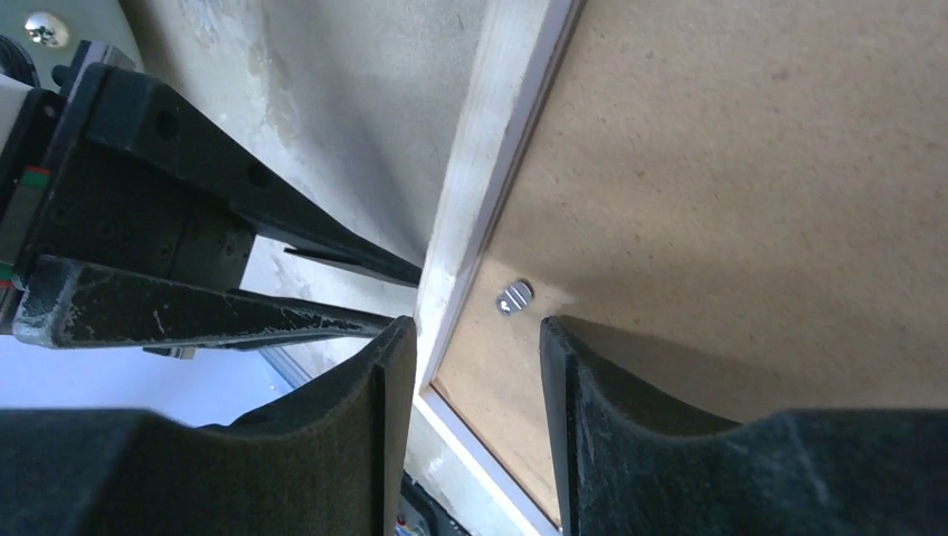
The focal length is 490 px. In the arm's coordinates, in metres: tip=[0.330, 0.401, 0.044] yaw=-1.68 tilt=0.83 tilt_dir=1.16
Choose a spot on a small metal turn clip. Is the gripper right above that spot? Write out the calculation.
Small metal turn clip: pixel (514, 298)
Where the gripper would land: (521, 296)
Error right in the picture ≈ -0.003 m
Error up in the picture ≈ -0.003 m
Picture right, in the arm's axes = (cos(yaw), sin(yaw)) = (cos(-1.68), sin(-1.68)) = (-0.109, -0.994)
Picture up, in the arm's axes = (-sin(yaw), cos(yaw)) = (0.994, -0.109)
Move = error right × picture right + error up × picture up = -0.003 × (-0.109, -0.994) + (-0.003) × (0.994, -0.109) = (-0.003, 0.003) m
Goal = tip + move = (0.330, 0.401) + (-0.003, 0.003) = (0.327, 0.404) m
Distance to move = √((-0.003)² + 0.003²) = 0.004 m
Lined up (within 0.02 m)? 0.004 < 0.02, so yes
